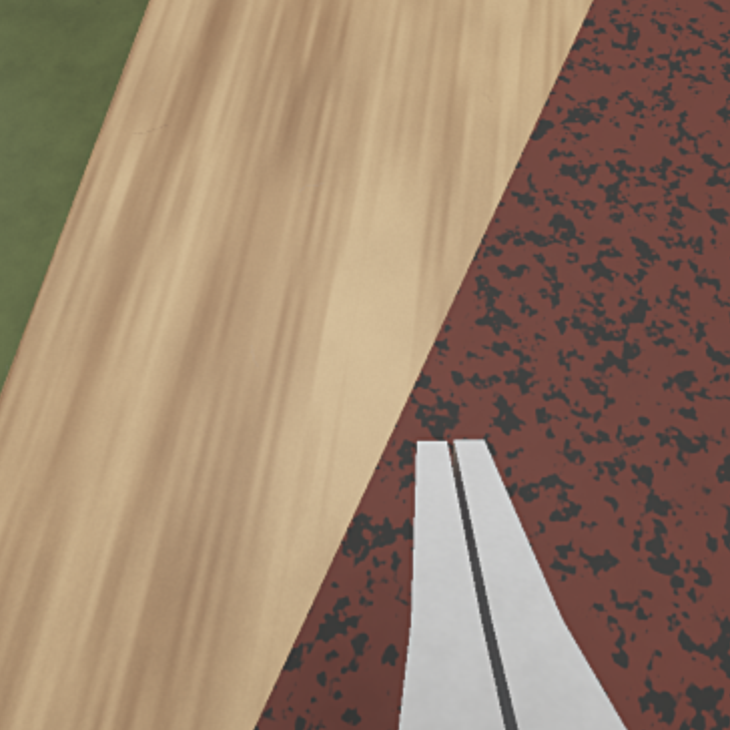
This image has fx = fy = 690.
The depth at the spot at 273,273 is 17.8 cm.
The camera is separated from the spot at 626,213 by 18.3 cm.
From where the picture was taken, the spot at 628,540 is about 15.6 cm away.
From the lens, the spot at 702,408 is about 16.5 cm away.
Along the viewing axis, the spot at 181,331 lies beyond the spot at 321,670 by 2.5 cm.
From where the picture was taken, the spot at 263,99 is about 19.7 cm away.
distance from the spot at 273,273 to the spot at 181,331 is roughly 2.8 cm
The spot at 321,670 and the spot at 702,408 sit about 10.4 cm from each other.
